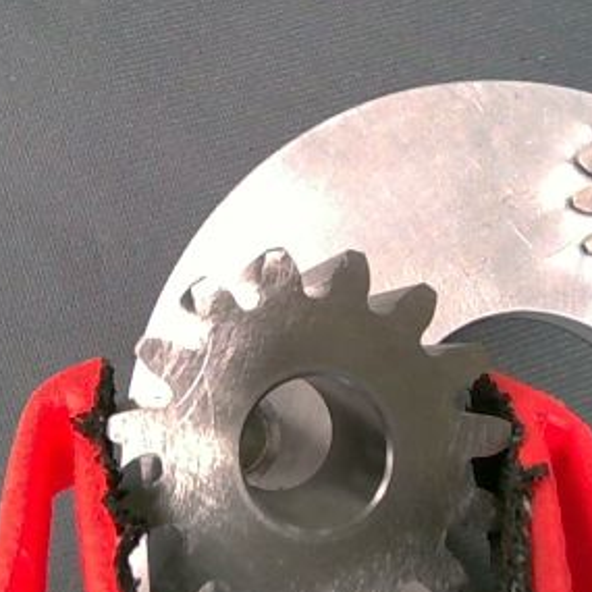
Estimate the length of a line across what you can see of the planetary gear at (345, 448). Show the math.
Physical span: about 3.6 cm
Opposite edges: (132, 505), (475, 415)
Span in pixels = sqrt((475 - 132)^2 + (505 - 415)^2) = 355 px
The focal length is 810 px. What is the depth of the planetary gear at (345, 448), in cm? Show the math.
Distance from the camera = focal length * physical span / span in pixels = 810 * 3.6 / 355 = 8.2 cm
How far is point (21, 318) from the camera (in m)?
0.140
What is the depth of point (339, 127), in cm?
14.4
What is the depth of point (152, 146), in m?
0.150
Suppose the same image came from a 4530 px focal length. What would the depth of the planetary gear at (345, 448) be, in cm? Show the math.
Distance from the camera = focal length * physical span / span in pixels = 4530 * 3.6 / 355 = 45.9 cm
